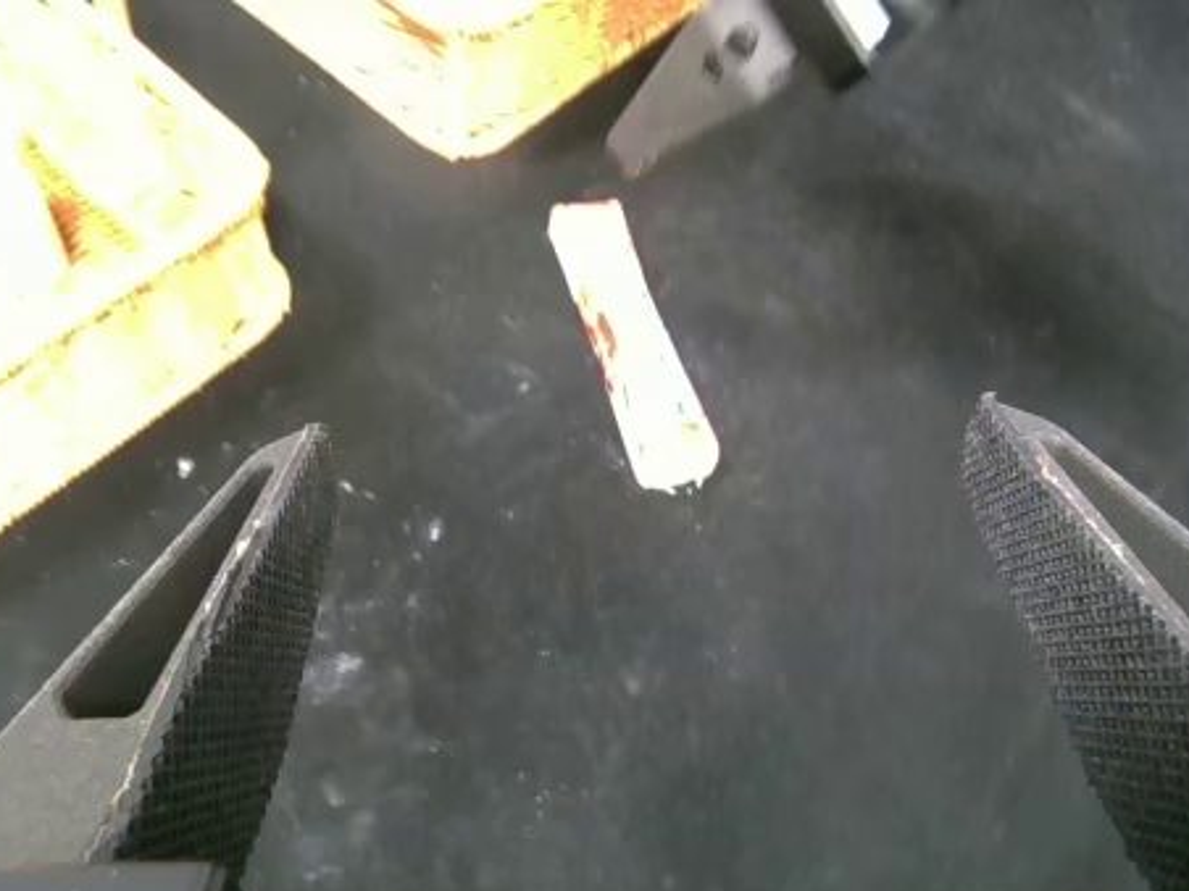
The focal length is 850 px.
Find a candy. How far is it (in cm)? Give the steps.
Pixel: (632, 342)
Opposite edges: (596, 356), (665, 332)
Apparent size = sqrt((665 - 596)**2 + (356 - 332)**2) = 73 px
Actual size ~ 2.9 cm
Distance = focal length * actual size / apparent size = 850 * 2.9 / 73 = 33.8 cm
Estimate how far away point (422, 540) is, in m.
0.300
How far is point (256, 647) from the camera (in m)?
0.092
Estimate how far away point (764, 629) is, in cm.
30.0
